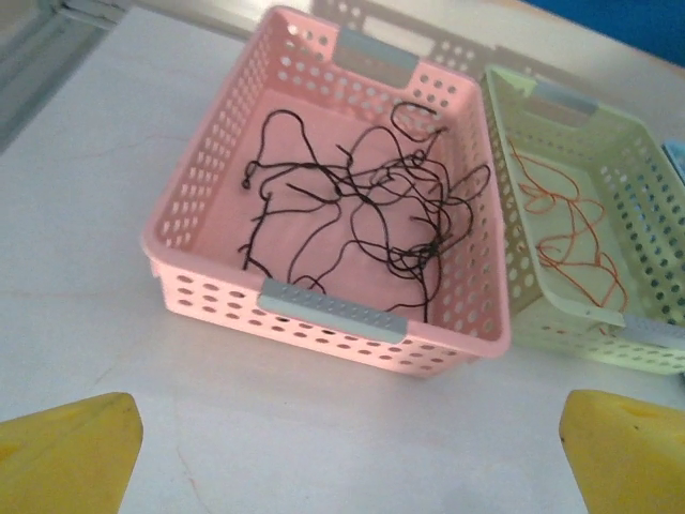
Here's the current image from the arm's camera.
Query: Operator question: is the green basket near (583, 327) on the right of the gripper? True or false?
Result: True.
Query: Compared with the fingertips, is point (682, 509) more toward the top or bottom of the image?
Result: Point (682, 509) is closer to the bottom edge than the fingertips.
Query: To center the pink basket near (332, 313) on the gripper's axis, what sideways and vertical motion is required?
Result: You'd move 0.008 metres to the left and 0.048 metres down.
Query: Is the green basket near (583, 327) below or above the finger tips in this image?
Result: The green basket near (583, 327) appears above the finger tips in the image.
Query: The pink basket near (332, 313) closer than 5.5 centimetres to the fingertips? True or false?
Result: False.
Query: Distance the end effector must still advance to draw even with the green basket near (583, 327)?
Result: Estimated 0.176 metres.
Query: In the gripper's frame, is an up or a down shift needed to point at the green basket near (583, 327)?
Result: Move the gripper down.
